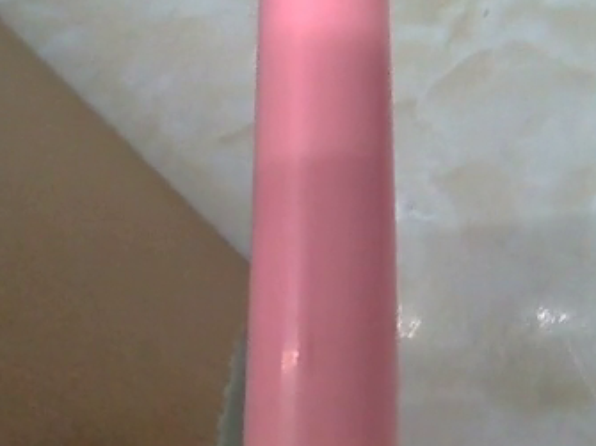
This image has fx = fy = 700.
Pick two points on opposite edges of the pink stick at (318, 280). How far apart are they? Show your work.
True span ≈ 1.3 cm
Edges: (251, 280), (394, 280)
Apparent span = 394 - 251 = 143 px
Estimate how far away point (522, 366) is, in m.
0.185
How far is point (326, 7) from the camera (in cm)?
6.6
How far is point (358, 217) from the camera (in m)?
0.063
